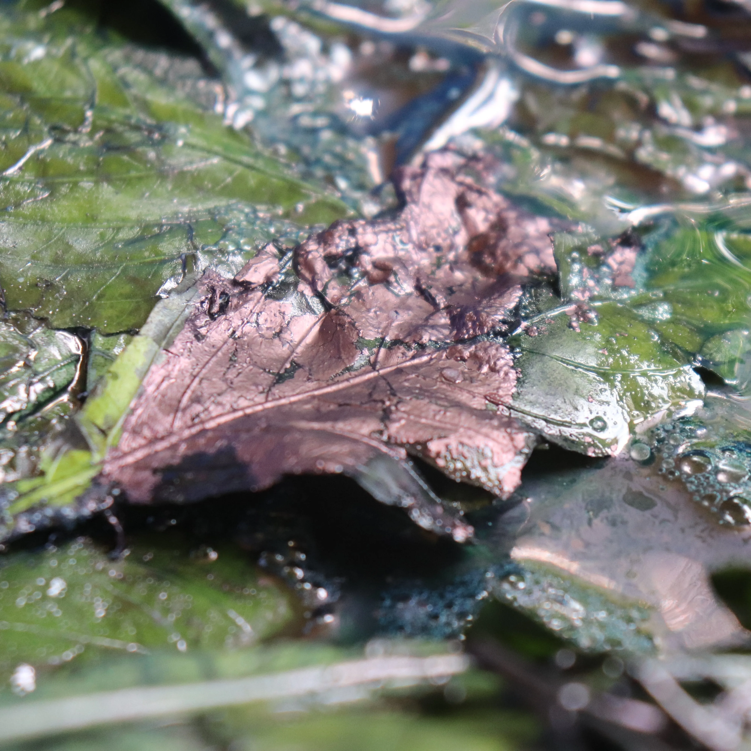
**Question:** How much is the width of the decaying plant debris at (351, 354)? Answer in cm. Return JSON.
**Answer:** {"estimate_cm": 3.6}

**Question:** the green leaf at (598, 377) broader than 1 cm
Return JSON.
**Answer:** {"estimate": true}

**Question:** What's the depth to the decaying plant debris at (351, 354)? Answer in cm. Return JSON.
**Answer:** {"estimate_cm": 9.9}

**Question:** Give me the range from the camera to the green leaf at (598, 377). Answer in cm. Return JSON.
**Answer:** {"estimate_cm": 10.1}

